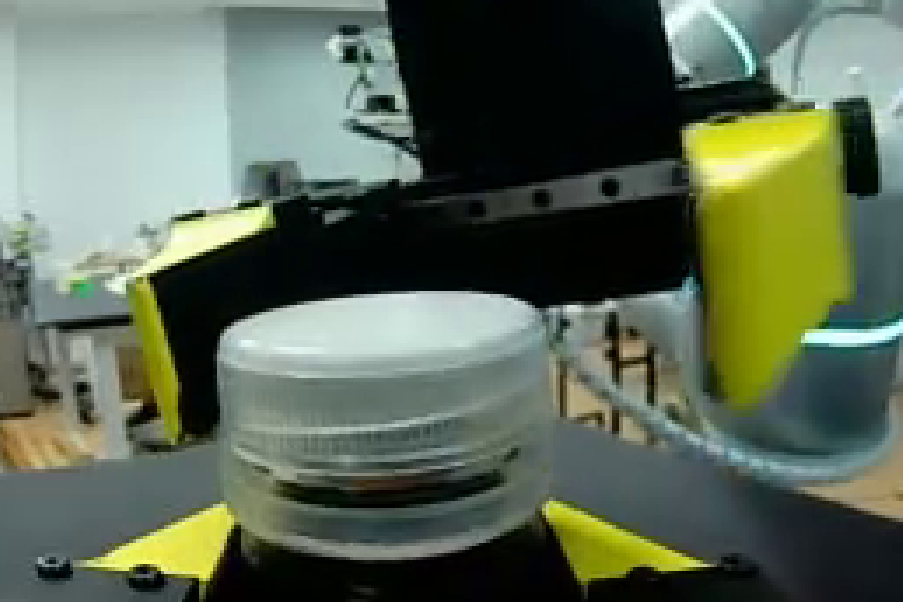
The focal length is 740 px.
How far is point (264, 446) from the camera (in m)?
0.083
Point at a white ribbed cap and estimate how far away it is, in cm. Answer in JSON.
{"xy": [379, 418], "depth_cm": 7.9}
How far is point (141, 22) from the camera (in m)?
4.163
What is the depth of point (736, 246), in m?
0.077
